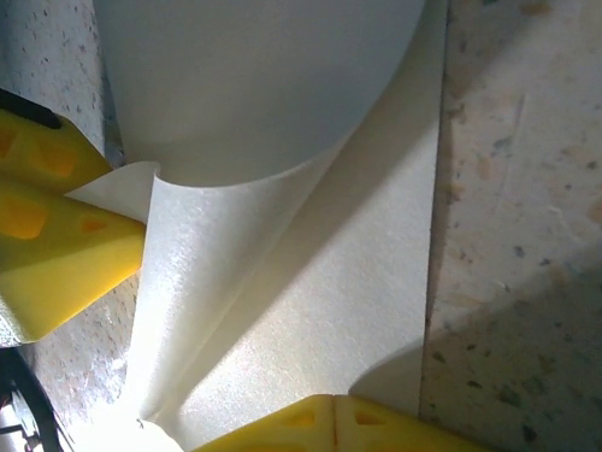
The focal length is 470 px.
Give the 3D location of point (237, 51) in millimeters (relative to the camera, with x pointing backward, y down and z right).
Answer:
(-86, -31, -11)

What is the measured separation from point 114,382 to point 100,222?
114 millimetres

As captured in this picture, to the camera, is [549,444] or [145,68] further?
[145,68]

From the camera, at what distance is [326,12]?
0.07 metres

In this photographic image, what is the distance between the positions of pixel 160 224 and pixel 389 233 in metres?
0.05

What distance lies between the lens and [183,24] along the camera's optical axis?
0.10 meters

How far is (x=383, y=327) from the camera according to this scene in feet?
0.25

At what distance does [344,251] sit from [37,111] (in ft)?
0.31

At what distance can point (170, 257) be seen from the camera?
0.320 feet

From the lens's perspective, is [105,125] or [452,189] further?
[105,125]

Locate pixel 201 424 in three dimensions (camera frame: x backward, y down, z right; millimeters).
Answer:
(-139, 59, -29)

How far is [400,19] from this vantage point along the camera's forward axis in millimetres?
61

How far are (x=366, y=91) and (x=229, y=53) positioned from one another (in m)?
0.03

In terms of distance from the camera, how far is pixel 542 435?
0.06 m

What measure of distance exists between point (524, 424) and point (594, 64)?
0.153 feet

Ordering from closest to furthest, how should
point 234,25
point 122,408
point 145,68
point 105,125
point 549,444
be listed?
point 549,444 < point 234,25 < point 145,68 < point 105,125 < point 122,408

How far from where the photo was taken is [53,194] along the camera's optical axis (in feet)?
0.38

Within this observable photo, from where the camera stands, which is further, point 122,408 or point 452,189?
point 122,408

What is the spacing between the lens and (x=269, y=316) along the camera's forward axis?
0.10 m

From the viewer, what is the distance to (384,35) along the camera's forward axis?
6.3 cm

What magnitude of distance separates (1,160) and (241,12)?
7.0 cm

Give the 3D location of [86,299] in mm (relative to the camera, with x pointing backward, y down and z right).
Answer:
(-120, 18, -54)

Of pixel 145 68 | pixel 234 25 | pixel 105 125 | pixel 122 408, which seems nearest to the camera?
pixel 234 25
